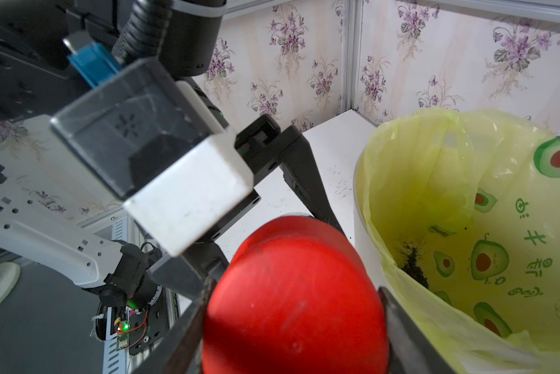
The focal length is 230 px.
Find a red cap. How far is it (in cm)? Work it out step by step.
Pixel: (296, 316)
Edges: (212, 295), (377, 295)
Size in pixels = 377 − 212 = 165 px
Actual size ≈ 5.2 cm
Distance from the camera = focal length × actual size / size in pixels = 230 × 5.2 / 165 = 7.2 cm
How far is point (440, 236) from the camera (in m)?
0.418
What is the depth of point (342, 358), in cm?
6.7
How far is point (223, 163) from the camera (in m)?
0.062
